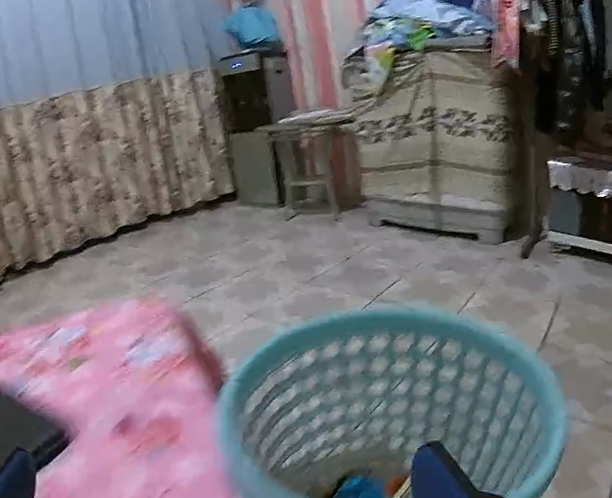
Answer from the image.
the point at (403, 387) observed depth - 42.3 cm
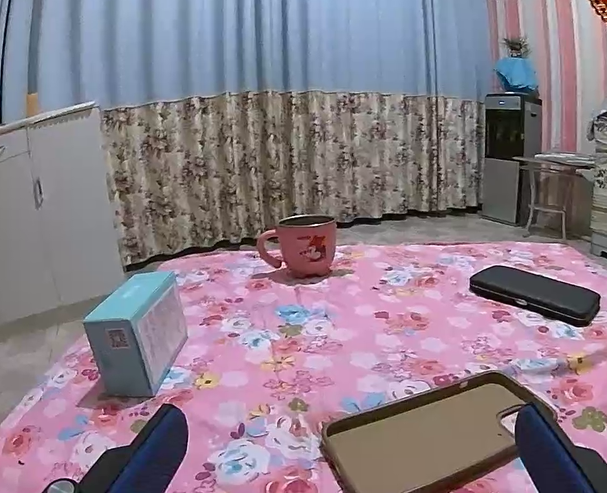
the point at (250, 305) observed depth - 45.2 cm
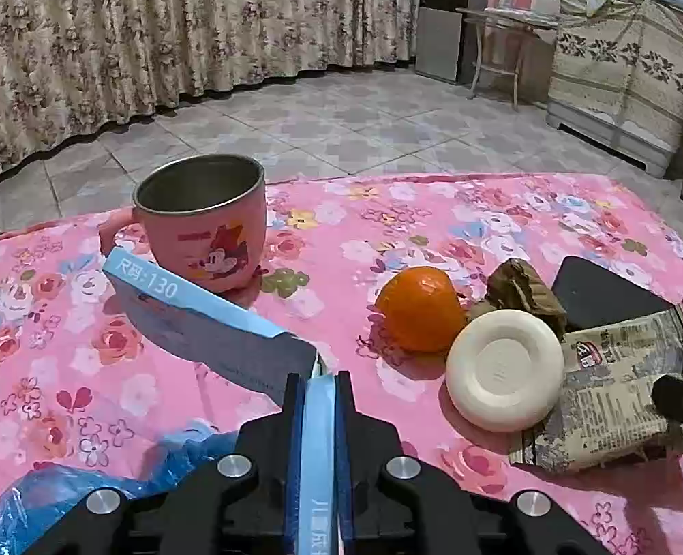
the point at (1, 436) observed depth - 16.5 cm
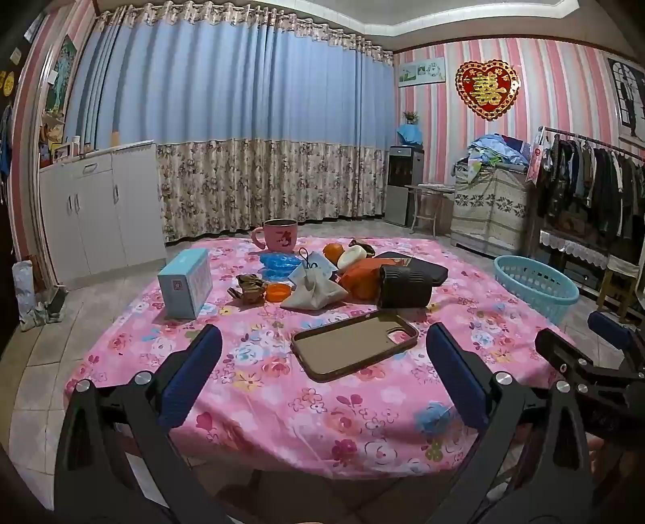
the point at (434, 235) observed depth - 264.5 cm
